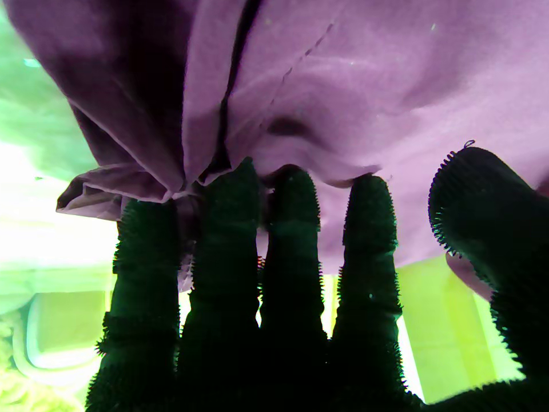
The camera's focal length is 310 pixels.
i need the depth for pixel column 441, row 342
Roughly 33.3 cm.

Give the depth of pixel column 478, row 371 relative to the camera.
Roughly 29.2 cm.

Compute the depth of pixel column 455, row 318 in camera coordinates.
Roughly 31.9 cm.

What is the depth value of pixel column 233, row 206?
Roughly 9.3 cm.

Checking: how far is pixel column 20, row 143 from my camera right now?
Roughly 10.4 cm.

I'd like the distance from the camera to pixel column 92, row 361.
Roughly 46.6 cm.

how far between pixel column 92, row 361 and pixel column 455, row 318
Roughly 49.3 cm.

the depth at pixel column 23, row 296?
Roughly 45.6 cm.

